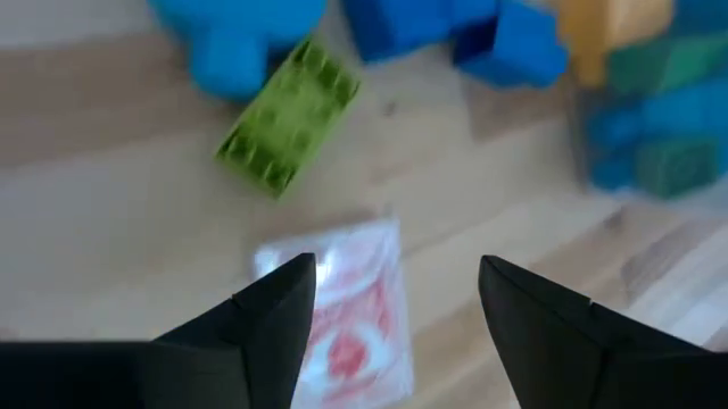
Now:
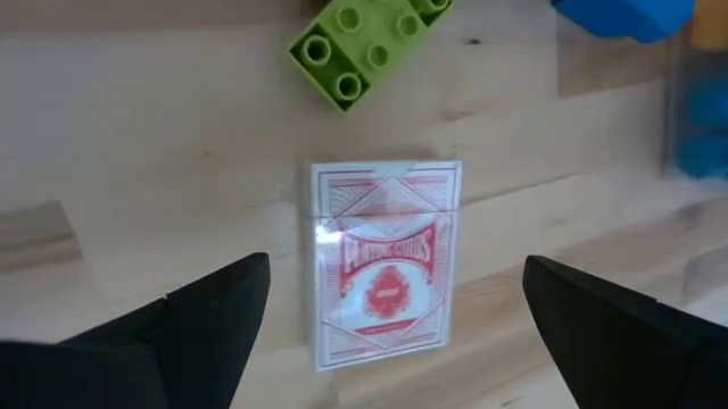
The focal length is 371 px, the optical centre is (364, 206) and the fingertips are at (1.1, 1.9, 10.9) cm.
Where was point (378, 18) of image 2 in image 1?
[296, 109]
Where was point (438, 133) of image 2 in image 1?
[372, 196]
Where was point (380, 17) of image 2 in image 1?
[298, 108]
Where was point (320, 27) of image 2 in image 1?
[244, 126]
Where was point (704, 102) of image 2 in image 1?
[600, 130]
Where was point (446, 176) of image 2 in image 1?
[385, 233]
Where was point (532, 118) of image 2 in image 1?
[455, 167]
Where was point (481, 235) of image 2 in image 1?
[427, 280]
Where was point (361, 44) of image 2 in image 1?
[284, 134]
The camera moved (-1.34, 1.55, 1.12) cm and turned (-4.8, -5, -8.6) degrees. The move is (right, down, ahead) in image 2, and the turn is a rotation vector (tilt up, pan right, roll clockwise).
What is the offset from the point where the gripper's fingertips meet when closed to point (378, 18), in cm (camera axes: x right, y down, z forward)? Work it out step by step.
Same point in image 1: (296, 109)
Lens distortion: small
With the camera's turn undone = (296, 109) rotated by (4.8, 5, 8.6) degrees = (345, 69)
Disparity in y = 69 − 18 = 51 px
Pixels from centre = 69 − 206 = -137 px
Depth = (focal length × move down − pixels from centre × move ahead) / disparity = (371 × 1.55 − (-137) × 1.12) / 51 = (575.05 − (-153.44)) / 51 = 728.49 / 51 = 14.3 cm
Right of the camera = (x − centre x) × depth / focal length = (378 − 364) × 14.3 / 371 = 0.5 cm
Down from the camera = (y − centre y) × depth / focal length = (18 − 206) × 14.3 / 371 = -7.2 cm
From the fingertips = (right, down, depth) − fingertips = (0.5, -7.2, 14.3) − (1.1, 1.9, 10.9) = (-0.6, -9.1, 3.4) cm
Between the fingers? no
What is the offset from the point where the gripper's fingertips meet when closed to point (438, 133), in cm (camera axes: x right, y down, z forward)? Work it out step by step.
Same point in image 1: (372, 196)
Lens distortion: small
With the camera's turn undone = (372, 196) rotated by (4.8, 5, 8.6) degrees = (408, 168)
Disparity in y = 168 − 133 = 35 px
Pixels from centre = 168 − 206 = -38 px
Depth = (focal length × move down − pixels from centre × move ahead) / disparity = (371 × 1.55 − (-38) × 1.12) / 35 = (575.05 − (-42.56)) / 35 = 617.61 / 35 = 17.6 cm
Right of the camera = (x − centre x) × depth / focal length = (438 − 364) × 17.6 / 371 = 3.5 cm
Down from the camera = (y − centre y) × depth / focal length = (133 − 206) × 17.6 / 371 = -3.5 cm
From the fingertips = (right, down, depth) − fingertips = (3.5, -3.5, 17.6) − (1.1, 1.9, 10.9) = (2.4, -5.4, 6.7) cm
Between the fingers? no
